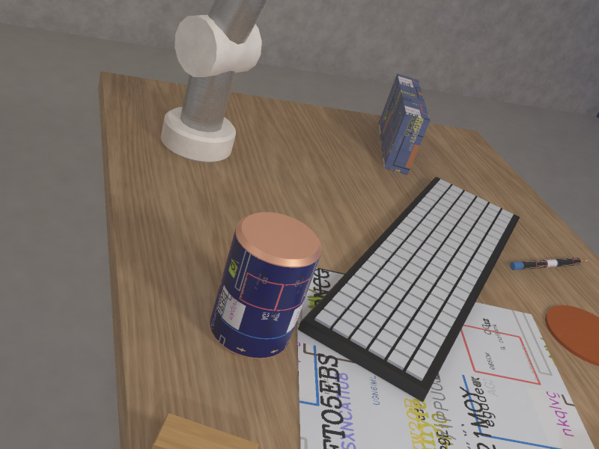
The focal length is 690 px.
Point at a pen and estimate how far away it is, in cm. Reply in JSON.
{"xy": [546, 263], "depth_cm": 87.5}
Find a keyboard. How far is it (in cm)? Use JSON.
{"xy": [414, 287], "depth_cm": 72.6}
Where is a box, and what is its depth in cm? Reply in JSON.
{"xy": [403, 124], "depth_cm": 96.1}
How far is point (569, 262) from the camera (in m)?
0.897
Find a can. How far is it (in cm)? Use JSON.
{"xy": [264, 284], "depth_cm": 54.9}
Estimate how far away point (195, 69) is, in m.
0.804
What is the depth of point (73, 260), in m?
1.699
